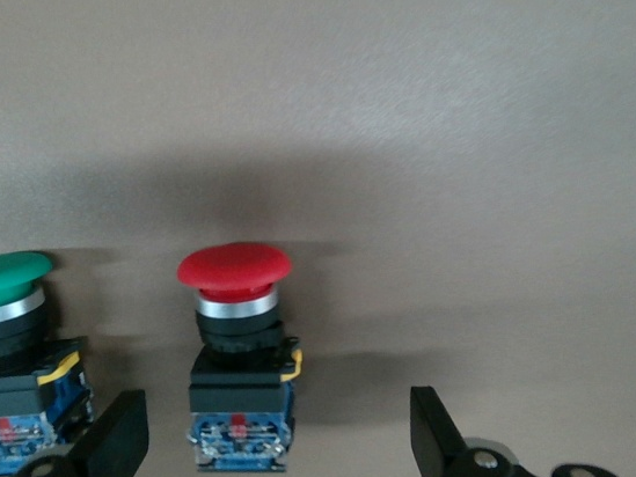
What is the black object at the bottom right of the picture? A gripper finger
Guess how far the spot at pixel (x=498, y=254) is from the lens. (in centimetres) I'd say 17.7 cm.
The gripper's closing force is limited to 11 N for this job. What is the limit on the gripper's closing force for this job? The gripper's closing force is limited to 11 N.
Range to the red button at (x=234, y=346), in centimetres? The depth is 15.8 cm.
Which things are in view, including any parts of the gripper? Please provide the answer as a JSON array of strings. ["red mushroom-head push button", "green mushroom-head push button", "left black gripper finger", "right black gripper finger", "plain grey surface"]
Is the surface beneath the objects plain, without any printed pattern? Yes, the surface is plain.
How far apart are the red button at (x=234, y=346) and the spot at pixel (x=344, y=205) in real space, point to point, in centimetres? About 6.7 cm apart.
